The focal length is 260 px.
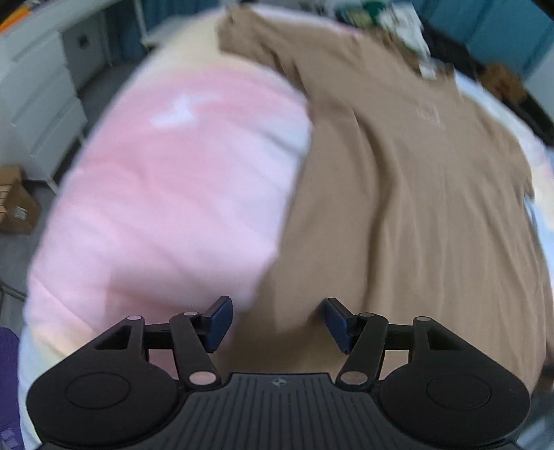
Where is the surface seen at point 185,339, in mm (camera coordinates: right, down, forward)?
(-33, 34, 78)

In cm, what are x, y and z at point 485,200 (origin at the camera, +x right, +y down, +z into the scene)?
(26.1, -5.0, 25.2)

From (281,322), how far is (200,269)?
0.063 metres

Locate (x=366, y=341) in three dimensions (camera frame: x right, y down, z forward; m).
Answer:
(0.028, 0.034, 0.078)

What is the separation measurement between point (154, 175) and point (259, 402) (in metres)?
0.191

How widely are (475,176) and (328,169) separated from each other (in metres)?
0.225

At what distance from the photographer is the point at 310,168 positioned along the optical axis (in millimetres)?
218

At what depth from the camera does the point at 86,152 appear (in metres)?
0.198

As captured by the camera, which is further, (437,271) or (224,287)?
(437,271)

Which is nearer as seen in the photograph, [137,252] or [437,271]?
[137,252]

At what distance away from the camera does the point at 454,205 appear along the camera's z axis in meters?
0.240

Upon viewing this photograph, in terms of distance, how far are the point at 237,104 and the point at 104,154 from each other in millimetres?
144

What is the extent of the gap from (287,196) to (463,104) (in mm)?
489

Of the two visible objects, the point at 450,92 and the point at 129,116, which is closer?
the point at 129,116

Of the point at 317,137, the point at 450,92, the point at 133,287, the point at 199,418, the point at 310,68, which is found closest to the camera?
the point at 199,418

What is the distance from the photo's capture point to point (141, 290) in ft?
0.496

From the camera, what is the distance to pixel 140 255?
159 mm

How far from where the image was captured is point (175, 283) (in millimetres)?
158

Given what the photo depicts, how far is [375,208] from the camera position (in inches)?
8.43

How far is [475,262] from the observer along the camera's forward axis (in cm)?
21.4

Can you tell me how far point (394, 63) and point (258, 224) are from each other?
0.426m

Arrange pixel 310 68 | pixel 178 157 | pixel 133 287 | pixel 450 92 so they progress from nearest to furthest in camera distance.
1. pixel 133 287
2. pixel 178 157
3. pixel 310 68
4. pixel 450 92

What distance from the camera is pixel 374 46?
35.7 centimetres
